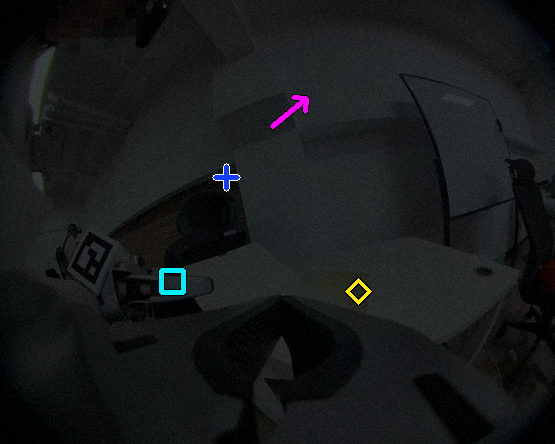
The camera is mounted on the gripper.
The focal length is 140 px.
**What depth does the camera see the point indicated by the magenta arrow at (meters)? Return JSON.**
{"value_m": 0.684}

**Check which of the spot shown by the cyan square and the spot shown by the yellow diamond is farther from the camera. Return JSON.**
{"value": "spot shown by the yellow diamond"}

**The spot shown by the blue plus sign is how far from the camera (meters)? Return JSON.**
{"value_m": 0.983}

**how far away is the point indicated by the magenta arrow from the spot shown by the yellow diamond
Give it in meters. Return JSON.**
{"value_m": 1.023}

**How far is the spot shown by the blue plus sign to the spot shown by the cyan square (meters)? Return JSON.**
{"value_m": 0.968}

